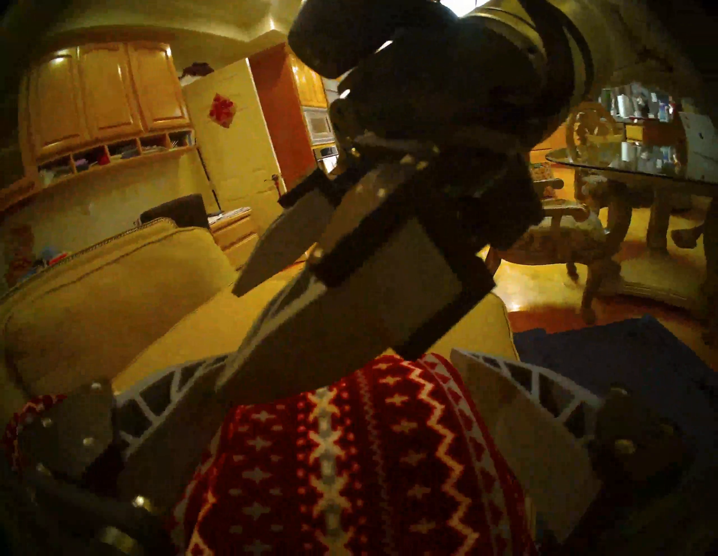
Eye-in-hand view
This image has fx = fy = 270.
Looking through the camera, the spot at pixel [273, 266] is about seventeen centimetres away.
Looking through the camera, the spot at pixel [565, 477] is about five centimetres away.
Looking through the camera, the spot at pixel [131, 383] is about forty-one centimetres away.
Looking through the camera, the spot at pixel [346, 290] is about six centimetres away.
Looking through the camera, the spot at pixel [321, 85] is about three hundred fifty-eight centimetres away.
Looking through the camera, the spot at pixel [107, 303] is about fifty-one centimetres away.
